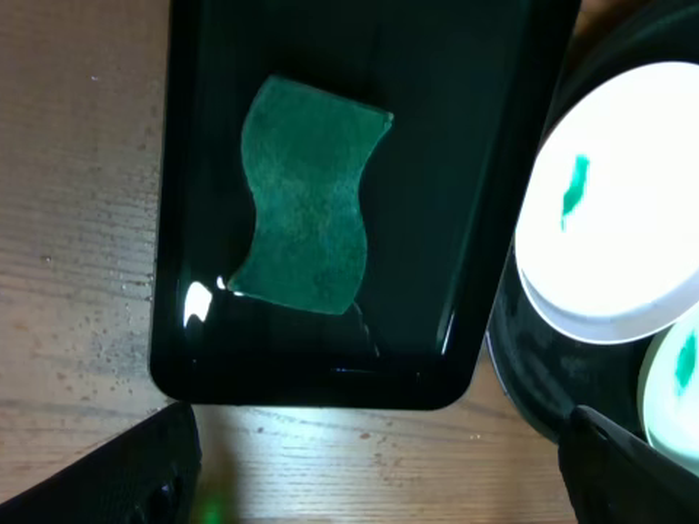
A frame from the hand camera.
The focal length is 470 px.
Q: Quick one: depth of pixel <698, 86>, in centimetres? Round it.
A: Depth: 28 cm.
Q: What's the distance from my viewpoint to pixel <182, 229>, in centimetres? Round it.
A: Maybe 26 cm.
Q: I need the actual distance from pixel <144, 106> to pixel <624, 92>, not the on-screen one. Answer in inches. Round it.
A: Around 11 in, point to point.
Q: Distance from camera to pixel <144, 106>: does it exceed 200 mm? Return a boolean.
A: True
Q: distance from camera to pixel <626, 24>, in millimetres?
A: Roughly 260 mm.
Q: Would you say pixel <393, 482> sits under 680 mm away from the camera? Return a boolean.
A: True
